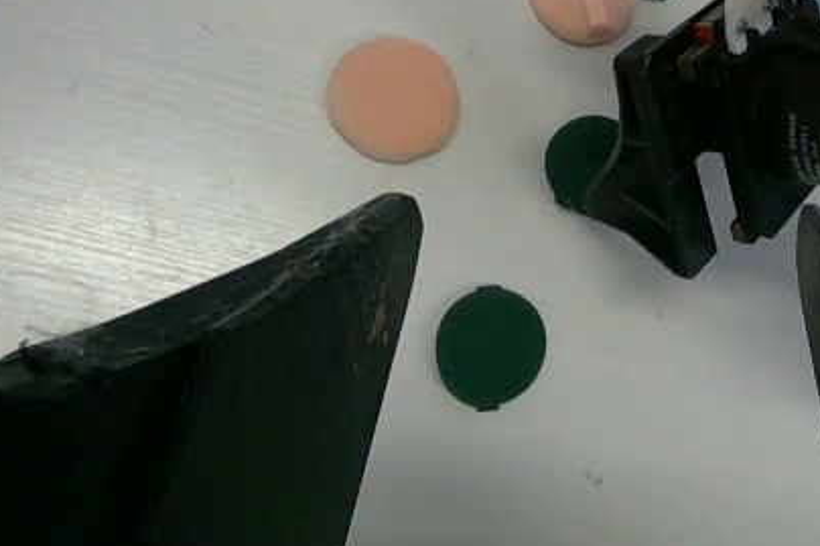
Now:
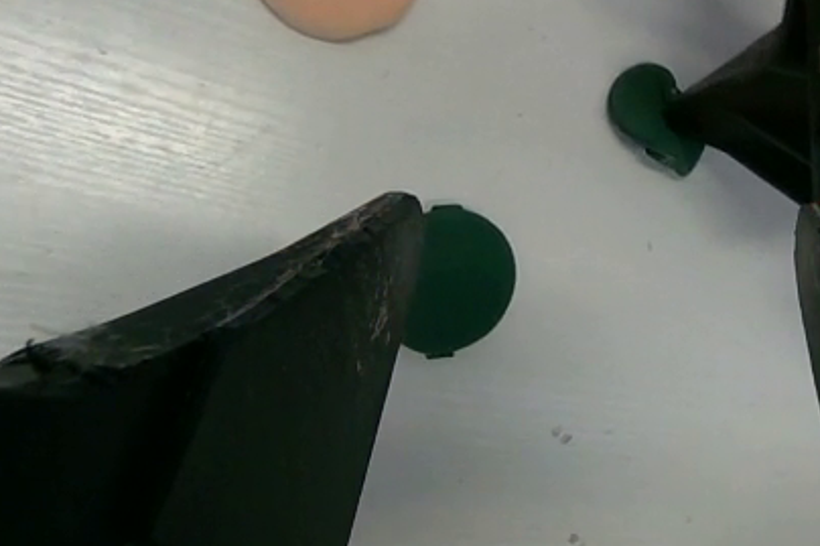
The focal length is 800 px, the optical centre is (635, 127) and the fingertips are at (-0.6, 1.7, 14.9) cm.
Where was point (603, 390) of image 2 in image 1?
[627, 439]
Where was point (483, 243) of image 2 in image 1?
[518, 315]
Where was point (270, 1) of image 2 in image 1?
[348, 136]
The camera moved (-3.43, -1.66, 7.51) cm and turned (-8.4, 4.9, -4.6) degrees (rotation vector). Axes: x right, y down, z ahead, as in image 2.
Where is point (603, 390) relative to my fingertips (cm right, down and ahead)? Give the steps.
Same point in image 1: (627, 439)
Lens distortion: small
Corrected for the turn = (627, 439) rotated by (8.4, -4.9, 4.6) degrees = (541, 307)
Parallax in y = 307 - 390 = -83 px
Pixels from centre = 307 - 127 = 180 px
Depth = (focal length * move down - pixels from centre * move ahead) / parallax = (800 * (-1.66) - 180 * 7.51) / (-83) = (-1328 - 1351.8) / (-83) = -2679.8 / (-83) = 32.3 cm
Right of the camera = (x - centre x) * depth / focal length = (603 - 635) * 32.3 / 800 = -1.3 cm
Down from the camera = (y - centre y) * depth / focal length = (390 - 127) * 32.3 / 800 = 10.6 cm
From the fingertips = (right, down, depth) - fingertips = (-1.3, 10.6, 32.3) - (-0.6, 1.7, 14.9) = (-0.7, 8.9, 17.4) cm
Between the fingers? no
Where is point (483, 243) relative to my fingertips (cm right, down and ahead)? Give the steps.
Same point in image 1: (518, 315)
Lens distortion: small
Corrected for the turn = (518, 315) rotated by (8.4, -4.9, 4.6) degrees = (440, 184)
Parallax in y = 184 - 243 = -59 px
Pixels from centre = 184 - 127 = 57 px
Depth = (focal length * move down - pixels from centre * move ahead) / parallax = (800 * (-1.66) - 57 * 7.51) / (-59) = (-1328 - 428.07) / (-59) = -1756.07 / (-59) = 29.8 cm
Right of the camera = (x - centre x) * depth / focal length = (483 - 635) * 29.8 / 800 = -5.7 cm
Down from the camera = (y - centre y) * depth / focal length = (243 - 127) * 29.8 / 800 = 4.3 cm
From the fingertips = (right, down, depth) - fingertips = (-5.7, 4.3, 29.8) - (-0.6, 1.7, 14.9) = (-5.1, 2.6, 14.9) cm
Between the fingers? no
